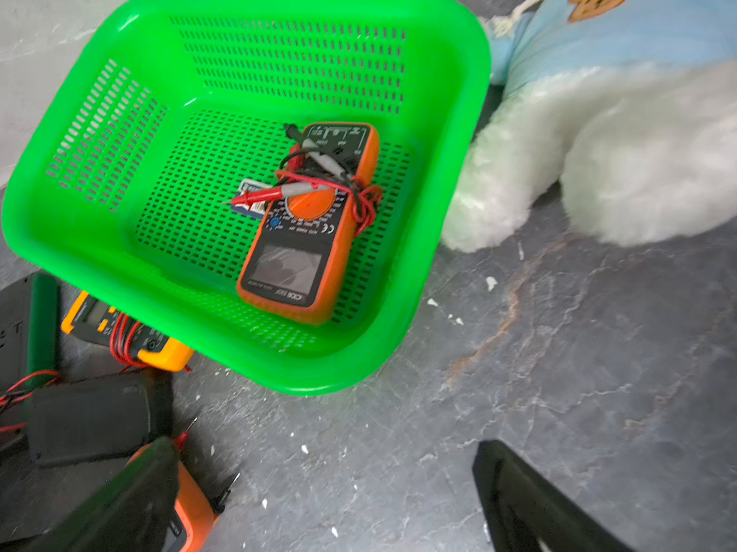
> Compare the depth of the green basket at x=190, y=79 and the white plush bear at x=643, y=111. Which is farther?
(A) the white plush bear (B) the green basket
B
